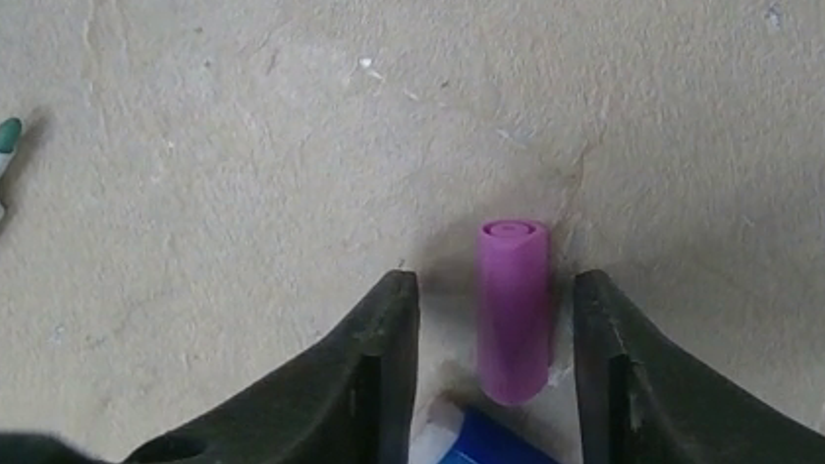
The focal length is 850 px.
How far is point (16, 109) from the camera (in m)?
0.155
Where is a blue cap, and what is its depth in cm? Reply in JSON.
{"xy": [474, 459], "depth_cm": 15.1}
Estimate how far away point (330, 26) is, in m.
0.143
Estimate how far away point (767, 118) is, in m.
0.139
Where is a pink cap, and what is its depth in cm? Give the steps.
Location: (515, 297)
Endpoints: (514, 221), (514, 404)
Size in pixels = 404 − 221 = 183 px
Physical size ≈ 3.4 cm
Depth = focal length × physical size ÷ size in pixels = 850 × 3.4 ÷ 183 = 15.8 cm
